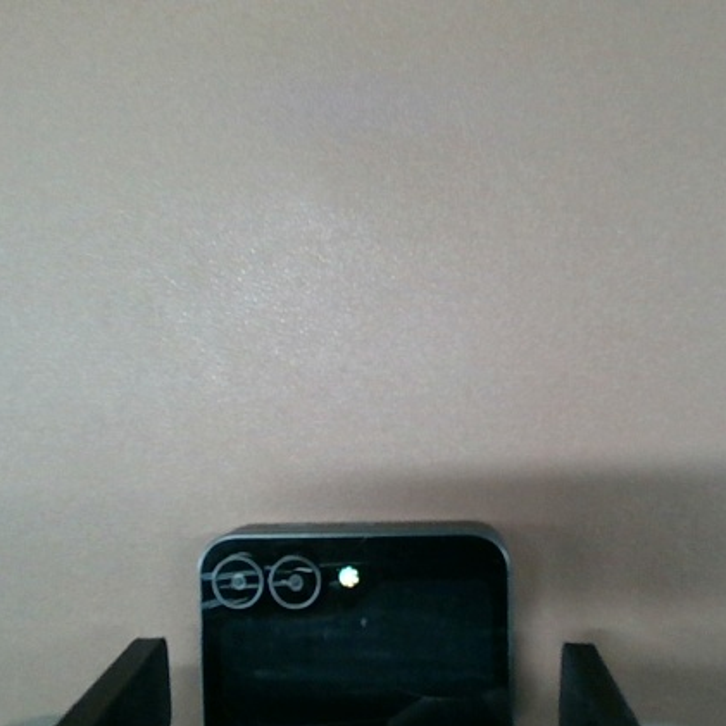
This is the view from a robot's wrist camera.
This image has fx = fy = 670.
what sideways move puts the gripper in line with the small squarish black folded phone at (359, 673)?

Left by 0.002 meters.

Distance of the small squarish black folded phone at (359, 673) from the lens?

0.154 meters.

